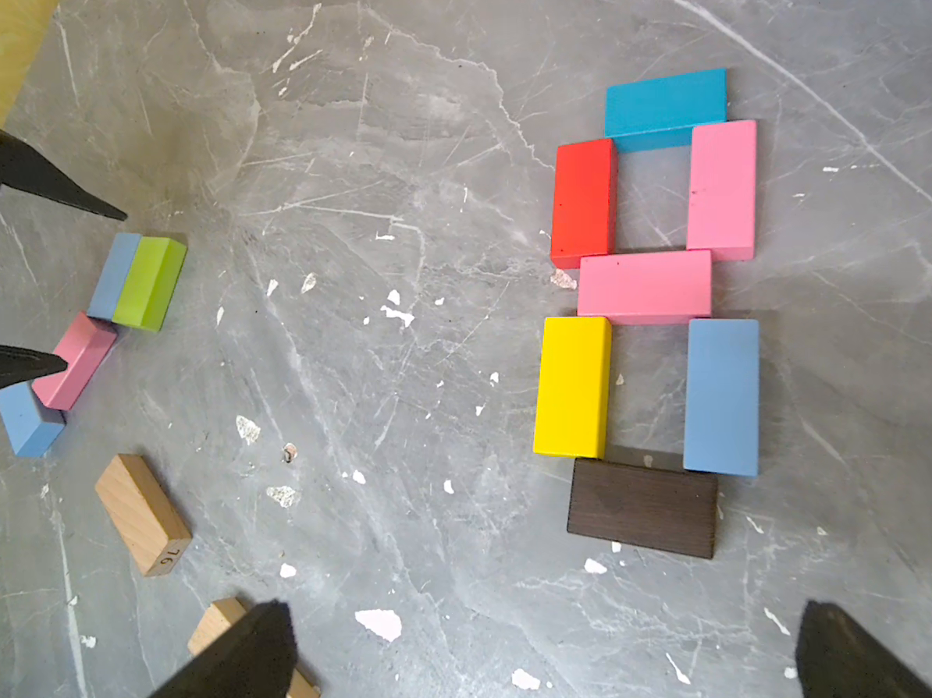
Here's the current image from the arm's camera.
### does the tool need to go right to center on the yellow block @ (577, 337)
yes

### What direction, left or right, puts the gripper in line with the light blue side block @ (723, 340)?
right

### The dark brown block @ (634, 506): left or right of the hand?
right

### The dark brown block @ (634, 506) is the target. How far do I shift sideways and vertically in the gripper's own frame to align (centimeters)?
right 4.0 cm, down 6.8 cm

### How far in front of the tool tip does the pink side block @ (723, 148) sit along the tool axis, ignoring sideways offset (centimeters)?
~19.2 cm

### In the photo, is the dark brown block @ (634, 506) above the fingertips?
yes

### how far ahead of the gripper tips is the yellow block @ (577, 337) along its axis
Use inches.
~6.1 in

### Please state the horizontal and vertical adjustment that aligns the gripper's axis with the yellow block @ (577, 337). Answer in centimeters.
right 1.8 cm, down 2.3 cm

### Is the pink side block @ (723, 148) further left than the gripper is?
no

